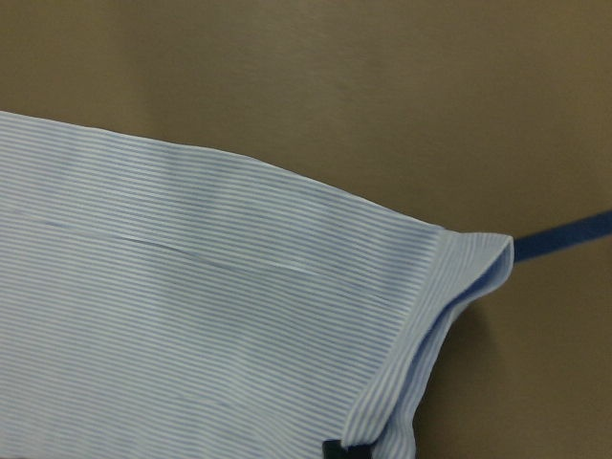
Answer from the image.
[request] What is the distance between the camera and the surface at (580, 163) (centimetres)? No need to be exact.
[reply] 19
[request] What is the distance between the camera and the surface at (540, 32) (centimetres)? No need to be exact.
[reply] 20
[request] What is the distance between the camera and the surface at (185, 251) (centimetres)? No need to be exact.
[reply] 21
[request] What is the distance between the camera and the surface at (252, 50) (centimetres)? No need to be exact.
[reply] 21
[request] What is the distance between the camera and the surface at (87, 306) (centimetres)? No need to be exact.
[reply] 21
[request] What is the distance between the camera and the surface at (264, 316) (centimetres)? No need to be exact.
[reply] 20
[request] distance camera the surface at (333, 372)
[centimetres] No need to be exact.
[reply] 19
